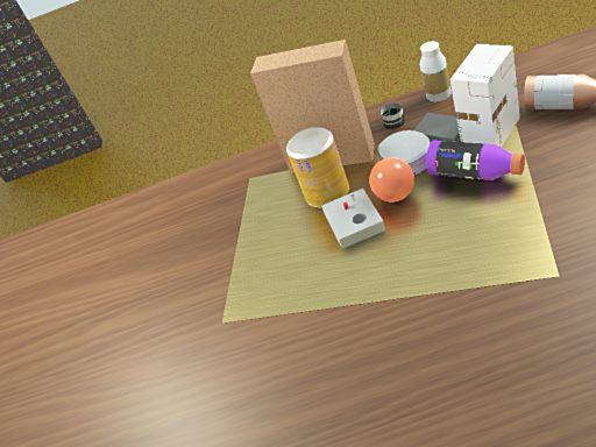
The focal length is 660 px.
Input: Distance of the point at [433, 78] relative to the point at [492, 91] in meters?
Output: approx. 0.195 metres
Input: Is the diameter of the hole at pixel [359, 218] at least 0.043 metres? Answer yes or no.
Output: no
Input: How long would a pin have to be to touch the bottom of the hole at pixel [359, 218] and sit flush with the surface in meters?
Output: approx. 0.013 metres
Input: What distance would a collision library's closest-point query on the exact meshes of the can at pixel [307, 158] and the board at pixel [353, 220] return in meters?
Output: approx. 0.009 metres
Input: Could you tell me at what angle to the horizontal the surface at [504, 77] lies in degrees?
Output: approx. 90°
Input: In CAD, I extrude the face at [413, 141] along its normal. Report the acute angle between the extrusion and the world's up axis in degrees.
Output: approx. 0°
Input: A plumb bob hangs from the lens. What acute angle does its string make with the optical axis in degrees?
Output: approx. 50°
